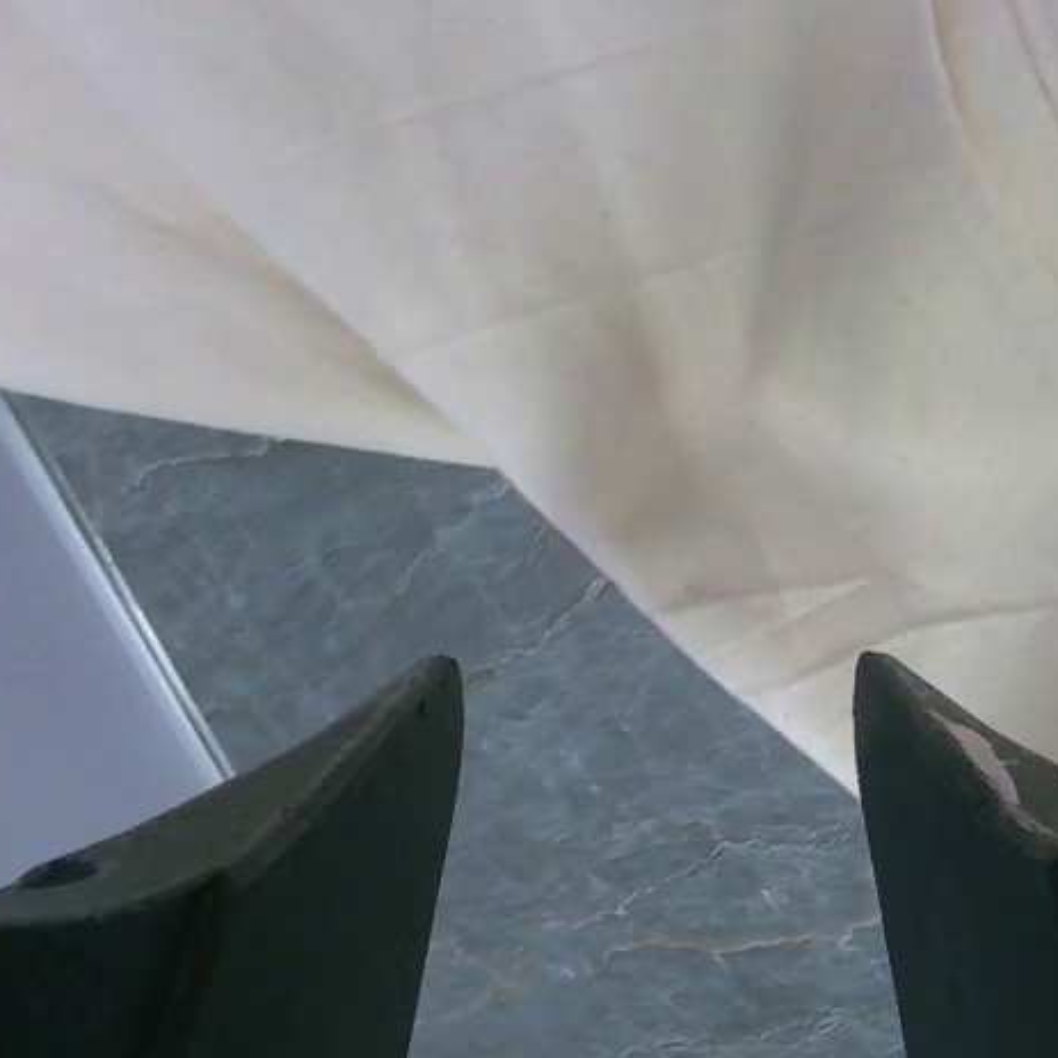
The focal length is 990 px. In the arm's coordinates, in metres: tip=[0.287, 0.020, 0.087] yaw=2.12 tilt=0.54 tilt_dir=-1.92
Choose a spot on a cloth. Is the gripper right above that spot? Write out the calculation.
Cloth: at (1024, 337)
Going straight down, the gripper lands at: (778, 488)
Gap right in the image ≈ 0.046 m
Gap up in the image ≈ 0.036 m
Image right, in the arm's axes = (cos(yaw), sin(yaw)) = (cos(2.12), sin(2.12)) = (-0.522, 0.853)
Image up, in the arm's axes = (-sin(yaw), cos(yaw)) = (-0.853, -0.522)
Move = gap right × image right + gap up × image up = 0.046 × (-0.522, 0.853) + 0.036 × (-0.853, -0.522) = (-0.055, 0.020) m
New position = tip + move = (0.287, 0.020) + (-0.055, 0.020) = (0.232, 0.040) m
Distance to move = √((-0.055)² + 0.020²) = 0.059 m
Lined up (within 0.02 m)? 0.059 ≥ 0.02, so no
